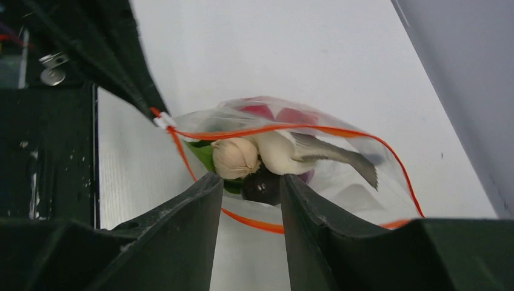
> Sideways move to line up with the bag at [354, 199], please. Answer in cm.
Right: 17.2 cm
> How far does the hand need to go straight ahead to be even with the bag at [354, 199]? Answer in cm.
Approx. 13.2 cm
